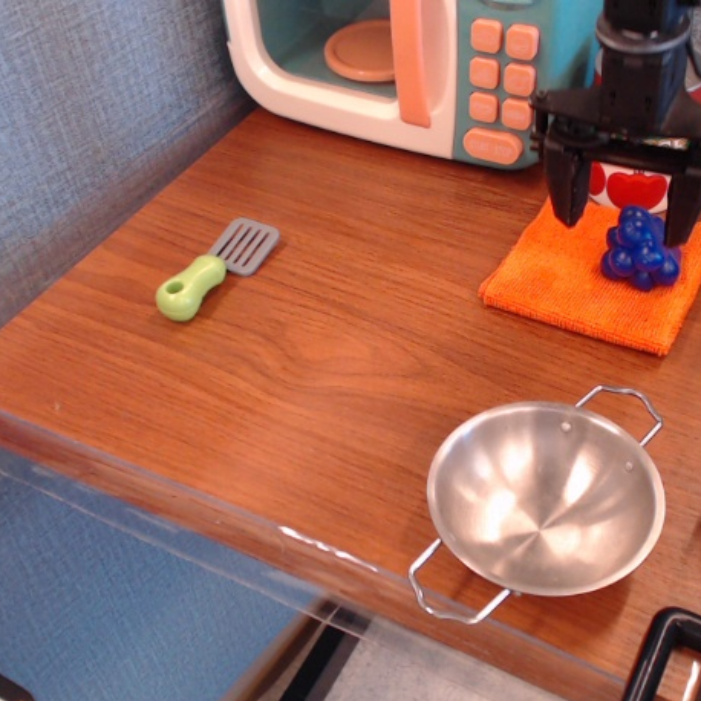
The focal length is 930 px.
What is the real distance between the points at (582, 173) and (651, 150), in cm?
4.3
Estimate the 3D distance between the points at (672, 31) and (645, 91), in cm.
2.7
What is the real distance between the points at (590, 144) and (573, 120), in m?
0.015
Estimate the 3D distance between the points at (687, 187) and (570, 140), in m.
0.062
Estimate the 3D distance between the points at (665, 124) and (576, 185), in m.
0.060
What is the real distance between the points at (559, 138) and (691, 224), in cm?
7.5
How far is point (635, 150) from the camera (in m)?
0.442
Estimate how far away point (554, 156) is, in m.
0.451
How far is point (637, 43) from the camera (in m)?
0.387
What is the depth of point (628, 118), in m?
0.421
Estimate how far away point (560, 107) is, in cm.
44.0
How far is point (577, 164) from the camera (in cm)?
46.0
